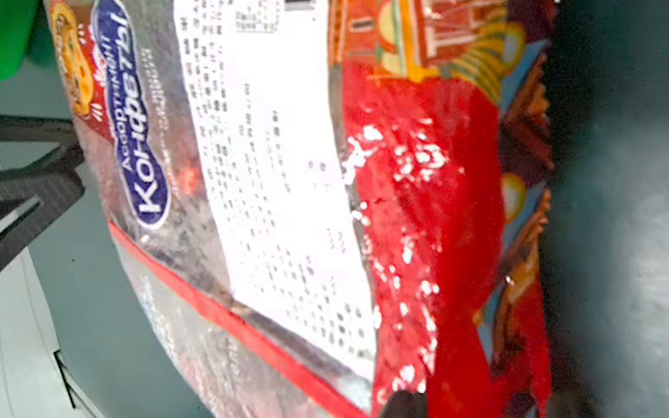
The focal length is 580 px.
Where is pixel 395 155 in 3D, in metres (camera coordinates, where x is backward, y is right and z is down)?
(-0.103, 0.012, -0.009)

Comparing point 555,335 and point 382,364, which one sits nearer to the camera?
point 382,364

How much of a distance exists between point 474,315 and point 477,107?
0.04m

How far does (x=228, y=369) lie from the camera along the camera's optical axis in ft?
0.65

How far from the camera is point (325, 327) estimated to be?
0.14 metres

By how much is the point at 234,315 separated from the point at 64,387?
76.1cm

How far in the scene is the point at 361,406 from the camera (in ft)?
0.45

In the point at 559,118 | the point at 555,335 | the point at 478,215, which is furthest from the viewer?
the point at 555,335

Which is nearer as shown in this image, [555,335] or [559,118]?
[559,118]

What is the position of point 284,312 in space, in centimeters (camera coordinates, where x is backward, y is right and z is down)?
(-15.1, -1.0, 2.2)

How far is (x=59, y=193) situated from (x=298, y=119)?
0.19m

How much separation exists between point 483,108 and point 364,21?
26mm

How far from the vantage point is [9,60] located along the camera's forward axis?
0.43m

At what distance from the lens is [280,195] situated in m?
0.14

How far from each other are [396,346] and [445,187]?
35 mm

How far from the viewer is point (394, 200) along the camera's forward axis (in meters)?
0.11

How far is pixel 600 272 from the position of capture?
0.13 m

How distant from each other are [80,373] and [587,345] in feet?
2.21

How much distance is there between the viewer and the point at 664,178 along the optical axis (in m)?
0.11

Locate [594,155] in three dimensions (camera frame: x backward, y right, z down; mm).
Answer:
(-119, 57, -10)

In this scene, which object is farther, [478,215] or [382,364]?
[382,364]

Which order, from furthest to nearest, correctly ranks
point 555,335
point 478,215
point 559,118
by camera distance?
point 555,335 → point 559,118 → point 478,215

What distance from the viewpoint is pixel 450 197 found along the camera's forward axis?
0.10m
